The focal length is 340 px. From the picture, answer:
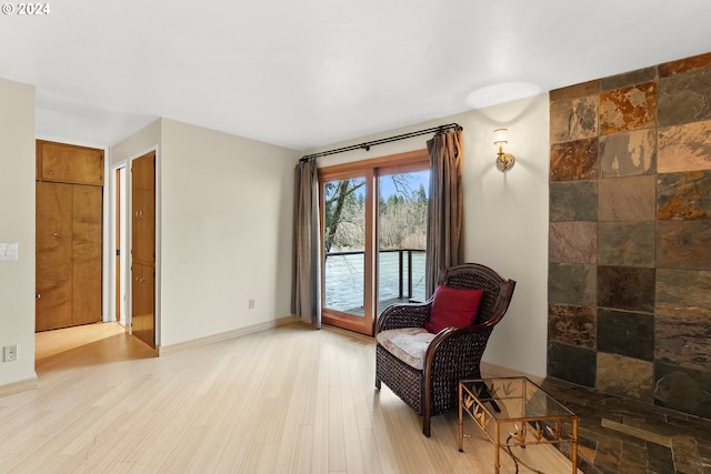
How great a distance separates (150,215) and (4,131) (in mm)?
1263

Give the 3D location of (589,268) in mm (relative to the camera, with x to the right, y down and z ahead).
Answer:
(1819, 242, 2615)

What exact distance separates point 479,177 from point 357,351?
7.12 ft

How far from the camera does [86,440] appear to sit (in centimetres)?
201

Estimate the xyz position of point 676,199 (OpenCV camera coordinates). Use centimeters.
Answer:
(218, -26, 229)

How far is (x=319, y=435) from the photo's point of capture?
2.08 m

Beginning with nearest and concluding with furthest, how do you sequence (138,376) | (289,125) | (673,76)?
(673,76) < (138,376) < (289,125)

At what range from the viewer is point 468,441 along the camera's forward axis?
2.03 meters

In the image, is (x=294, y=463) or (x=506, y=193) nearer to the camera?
(x=294, y=463)

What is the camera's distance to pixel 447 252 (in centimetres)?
315

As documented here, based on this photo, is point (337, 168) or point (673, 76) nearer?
point (673, 76)

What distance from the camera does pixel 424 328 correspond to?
276 centimetres

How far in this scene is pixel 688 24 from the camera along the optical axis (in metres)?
1.89

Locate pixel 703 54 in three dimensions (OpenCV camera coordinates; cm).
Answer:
(227, -119, 220)

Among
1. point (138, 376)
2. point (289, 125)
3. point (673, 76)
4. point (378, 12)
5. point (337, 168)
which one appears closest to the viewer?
point (378, 12)

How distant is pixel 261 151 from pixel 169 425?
10.3 feet

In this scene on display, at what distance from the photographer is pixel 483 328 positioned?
7.34 ft

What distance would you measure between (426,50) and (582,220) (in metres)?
1.77

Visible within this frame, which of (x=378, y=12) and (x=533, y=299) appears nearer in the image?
(x=378, y=12)

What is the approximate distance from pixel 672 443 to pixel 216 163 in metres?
4.40

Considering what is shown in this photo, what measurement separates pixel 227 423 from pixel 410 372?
125 centimetres

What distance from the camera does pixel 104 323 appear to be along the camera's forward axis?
4.55 metres

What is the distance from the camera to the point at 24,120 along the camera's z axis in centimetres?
262
